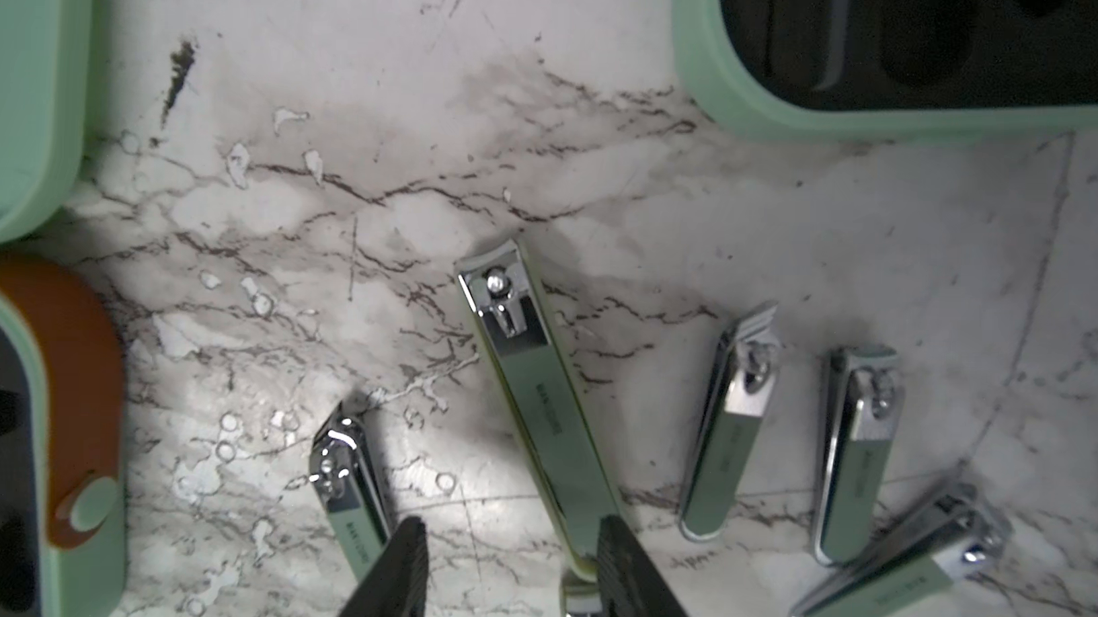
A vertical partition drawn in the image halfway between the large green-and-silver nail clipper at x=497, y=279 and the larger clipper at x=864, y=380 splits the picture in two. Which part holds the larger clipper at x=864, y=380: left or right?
right
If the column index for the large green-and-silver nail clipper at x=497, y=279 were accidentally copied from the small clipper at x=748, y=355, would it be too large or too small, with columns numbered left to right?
too large
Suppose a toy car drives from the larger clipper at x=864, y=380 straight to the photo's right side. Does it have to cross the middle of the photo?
no
